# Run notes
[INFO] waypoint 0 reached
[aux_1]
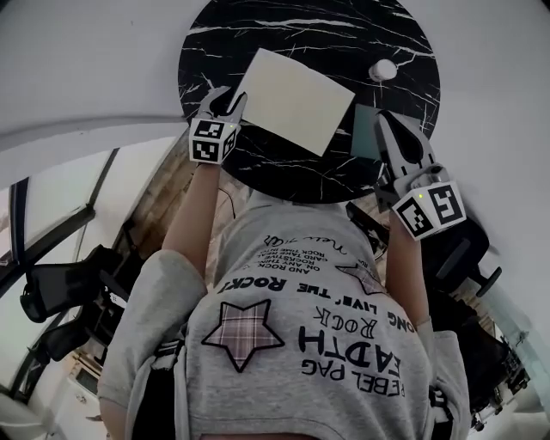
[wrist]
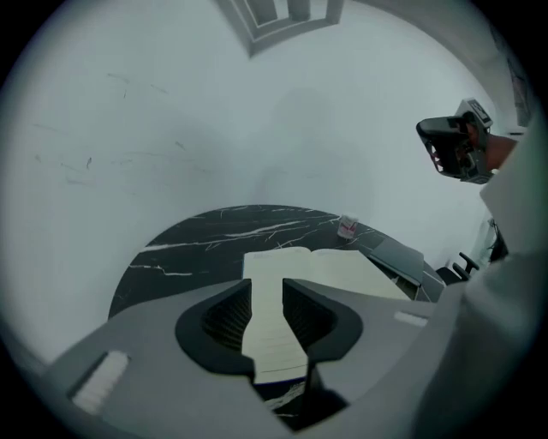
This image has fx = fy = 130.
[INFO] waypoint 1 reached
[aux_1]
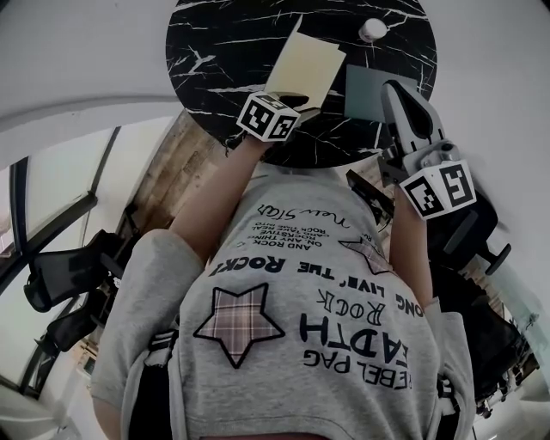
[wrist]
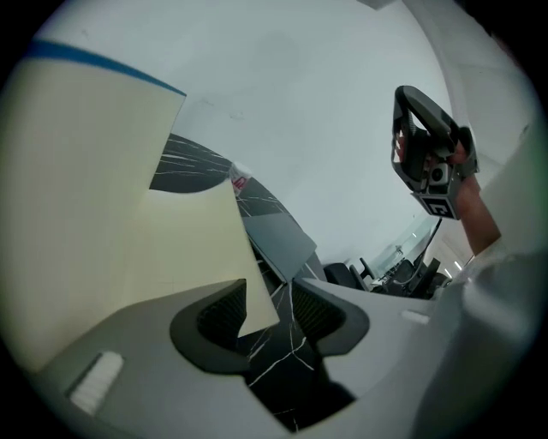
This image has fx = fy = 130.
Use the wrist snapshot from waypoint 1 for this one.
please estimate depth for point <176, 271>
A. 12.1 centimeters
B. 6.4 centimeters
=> A
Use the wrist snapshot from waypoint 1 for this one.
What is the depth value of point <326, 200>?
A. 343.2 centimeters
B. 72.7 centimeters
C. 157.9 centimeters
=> B
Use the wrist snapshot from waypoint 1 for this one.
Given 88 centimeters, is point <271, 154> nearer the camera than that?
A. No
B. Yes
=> B
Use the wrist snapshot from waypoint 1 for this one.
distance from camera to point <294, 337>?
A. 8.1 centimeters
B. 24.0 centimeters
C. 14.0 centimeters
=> C
